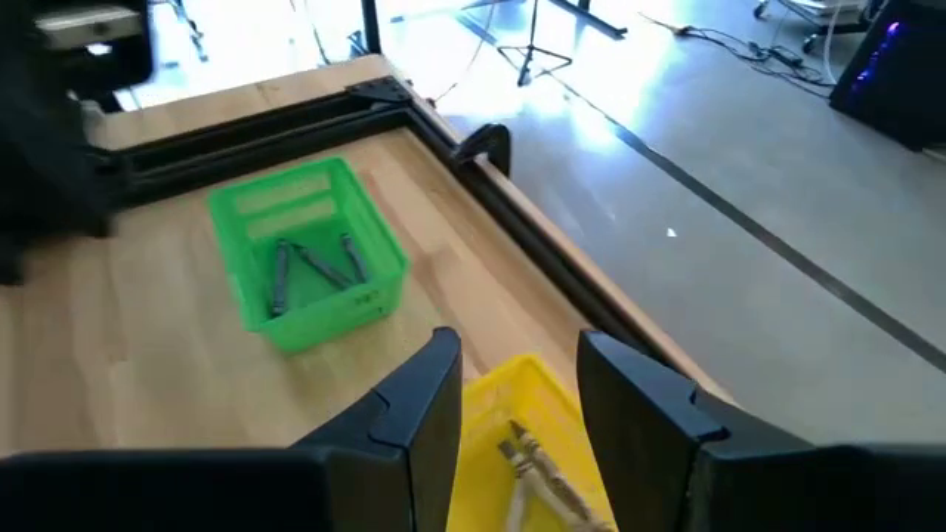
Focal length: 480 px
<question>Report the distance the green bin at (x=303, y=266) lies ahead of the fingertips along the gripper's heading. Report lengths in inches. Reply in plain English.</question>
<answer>11.0 inches or so.</answer>
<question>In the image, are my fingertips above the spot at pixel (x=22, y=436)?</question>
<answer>Yes.</answer>
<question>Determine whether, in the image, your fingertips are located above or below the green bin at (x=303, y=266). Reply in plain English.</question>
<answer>In the image, the fingertips are below the green bin at (x=303, y=266).</answer>
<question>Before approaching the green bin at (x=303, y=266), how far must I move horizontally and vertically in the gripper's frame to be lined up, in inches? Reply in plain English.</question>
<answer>Go 6.3 inches to the left and 3.4 inches down.</answer>
